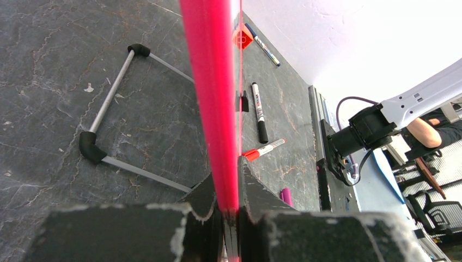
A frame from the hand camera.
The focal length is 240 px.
what sideways move puts the gripper in line with the marker at x=262, y=128, in meters? Answer in a sentence. Answer: Seen from the wrist camera, the marker at x=262, y=128 is offset from the fingertips by 0.047 m to the right.
How far is the marker at x=262, y=128 in front of your fingers, counting only the direction they point, in meters? Answer in a sentence. Answer: The along-axis distance from the fingertips to the marker at x=262, y=128 works out to 0.164 m.
